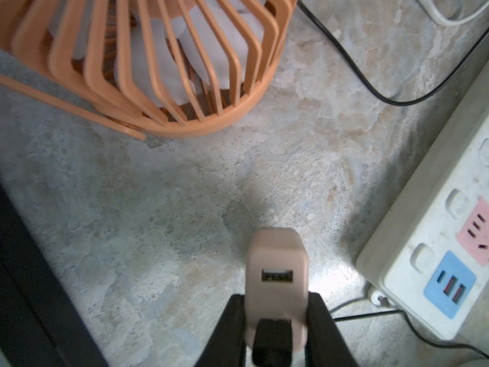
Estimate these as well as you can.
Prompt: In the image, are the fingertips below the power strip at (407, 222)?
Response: Yes.

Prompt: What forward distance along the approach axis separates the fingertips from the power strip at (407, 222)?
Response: That'd be 4.7cm.

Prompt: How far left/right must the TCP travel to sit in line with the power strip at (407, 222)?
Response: Just about 8.6cm to the right.

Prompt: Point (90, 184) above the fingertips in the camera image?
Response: Yes.

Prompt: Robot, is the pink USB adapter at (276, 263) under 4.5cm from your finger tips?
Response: yes

